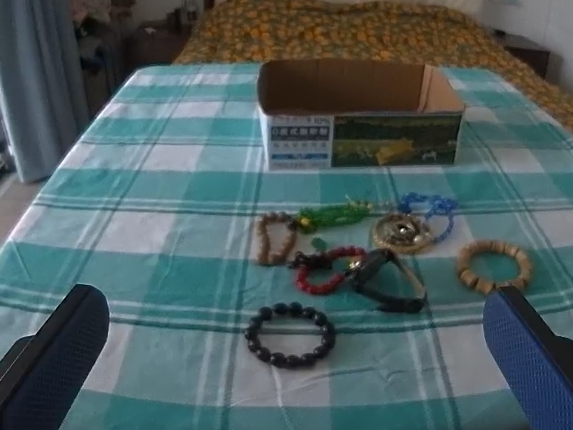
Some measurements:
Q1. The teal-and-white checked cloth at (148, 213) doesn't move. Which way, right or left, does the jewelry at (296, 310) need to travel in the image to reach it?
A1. left

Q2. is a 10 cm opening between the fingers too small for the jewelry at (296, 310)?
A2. No.

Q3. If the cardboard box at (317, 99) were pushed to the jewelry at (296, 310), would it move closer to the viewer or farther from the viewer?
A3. closer

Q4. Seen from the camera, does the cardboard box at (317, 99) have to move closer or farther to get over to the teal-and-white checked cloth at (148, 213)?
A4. closer

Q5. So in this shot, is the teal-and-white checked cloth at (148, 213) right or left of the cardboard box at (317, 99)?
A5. left

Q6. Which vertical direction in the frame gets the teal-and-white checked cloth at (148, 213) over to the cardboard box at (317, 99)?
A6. up

